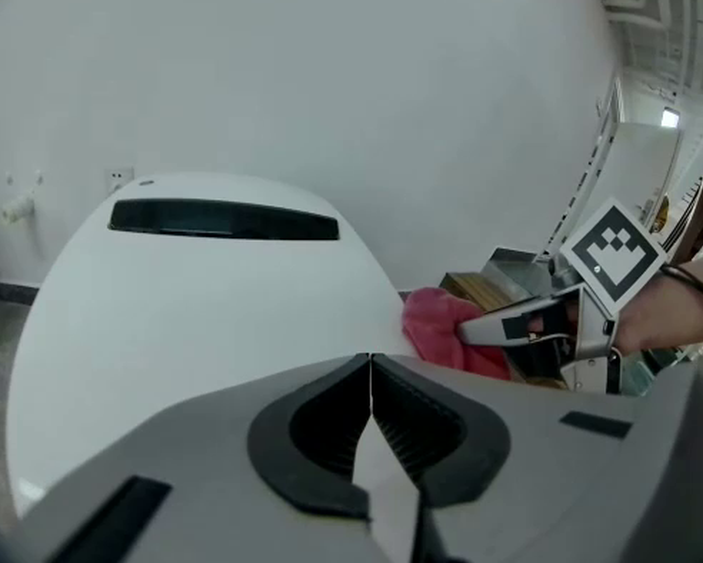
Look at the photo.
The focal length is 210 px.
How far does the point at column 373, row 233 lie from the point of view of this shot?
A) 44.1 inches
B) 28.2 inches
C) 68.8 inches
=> B) 28.2 inches
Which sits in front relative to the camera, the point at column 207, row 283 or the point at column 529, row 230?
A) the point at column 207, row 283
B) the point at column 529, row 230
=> A) the point at column 207, row 283
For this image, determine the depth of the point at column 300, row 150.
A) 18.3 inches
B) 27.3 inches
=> A) 18.3 inches
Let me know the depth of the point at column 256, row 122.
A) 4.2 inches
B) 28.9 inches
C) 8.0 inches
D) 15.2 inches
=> D) 15.2 inches
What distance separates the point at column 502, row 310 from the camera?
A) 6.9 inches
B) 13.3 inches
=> A) 6.9 inches
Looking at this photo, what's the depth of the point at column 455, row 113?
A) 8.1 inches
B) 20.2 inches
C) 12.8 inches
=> B) 20.2 inches
